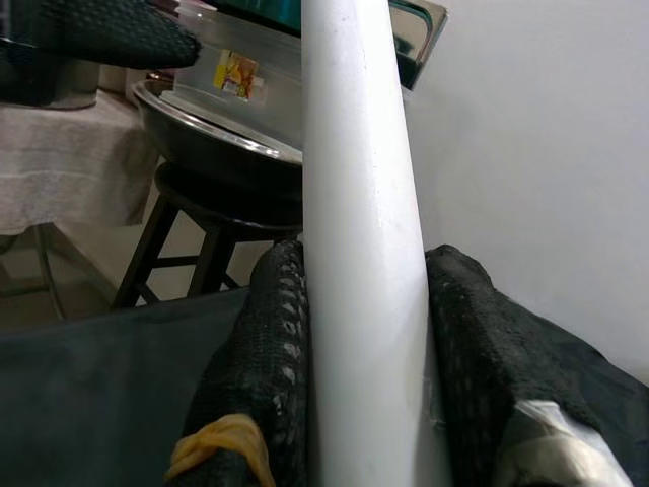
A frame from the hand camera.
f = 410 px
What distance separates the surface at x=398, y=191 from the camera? Roughly 3.4 in
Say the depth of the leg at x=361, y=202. Roughly 3.3 in
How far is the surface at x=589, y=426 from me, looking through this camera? Roughly 2.1 in
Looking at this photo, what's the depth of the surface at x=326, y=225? Roughly 3.3 in
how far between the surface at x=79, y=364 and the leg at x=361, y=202 Roughly 8.2 in
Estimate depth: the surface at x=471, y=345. Roughly 2.4 in
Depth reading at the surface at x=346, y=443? Roughly 2.6 in
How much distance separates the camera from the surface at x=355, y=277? Roughly 3.0 in
